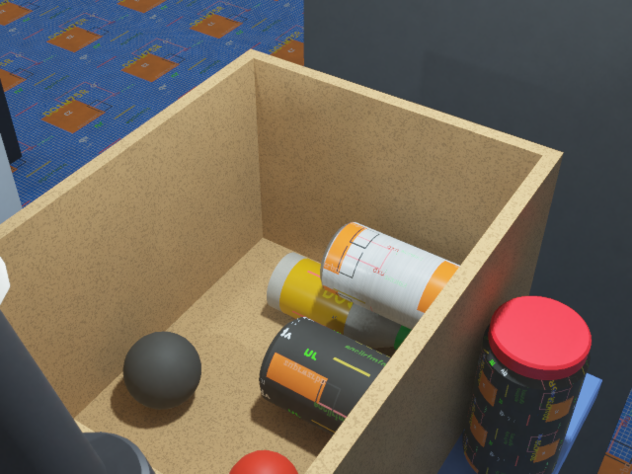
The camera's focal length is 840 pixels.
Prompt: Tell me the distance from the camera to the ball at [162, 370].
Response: 69.2 cm

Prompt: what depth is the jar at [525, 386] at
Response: 59.1 cm

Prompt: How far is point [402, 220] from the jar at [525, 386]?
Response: 22.9 cm

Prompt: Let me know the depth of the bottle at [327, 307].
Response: 76.3 cm

